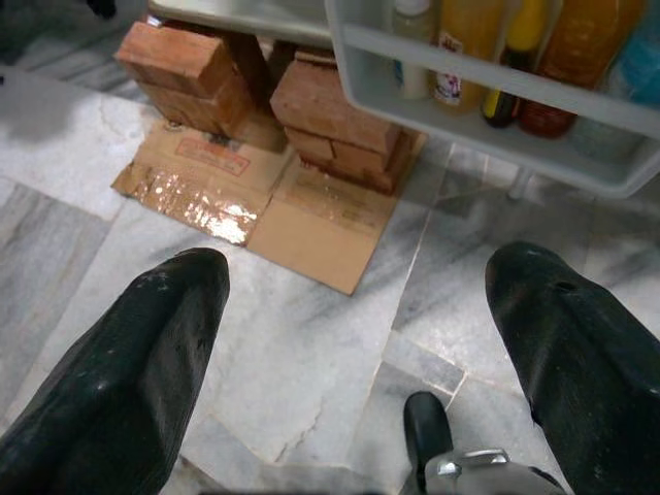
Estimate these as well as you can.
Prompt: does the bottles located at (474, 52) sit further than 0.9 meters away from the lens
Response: No.

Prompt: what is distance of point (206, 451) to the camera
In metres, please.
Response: 0.695 meters.

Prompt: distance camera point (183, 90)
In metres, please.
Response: 0.777 meters.

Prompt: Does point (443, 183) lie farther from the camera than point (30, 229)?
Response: No.

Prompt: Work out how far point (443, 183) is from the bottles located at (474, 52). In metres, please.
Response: 0.387 meters.

